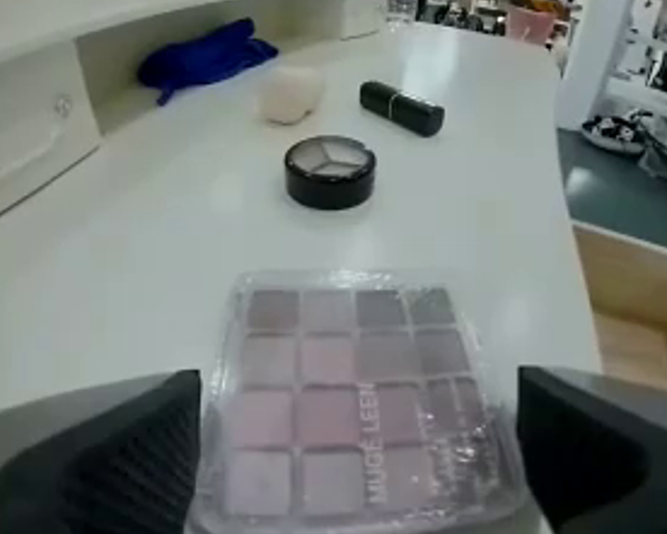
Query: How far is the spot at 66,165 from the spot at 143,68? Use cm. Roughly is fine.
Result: 17 cm
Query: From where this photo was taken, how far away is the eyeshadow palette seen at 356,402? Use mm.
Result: 106 mm
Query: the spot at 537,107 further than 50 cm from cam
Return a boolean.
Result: false
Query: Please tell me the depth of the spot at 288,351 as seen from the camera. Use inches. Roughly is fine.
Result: 4 in
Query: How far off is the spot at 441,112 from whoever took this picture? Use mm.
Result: 237 mm
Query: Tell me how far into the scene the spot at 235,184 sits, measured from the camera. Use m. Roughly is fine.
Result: 0.20 m
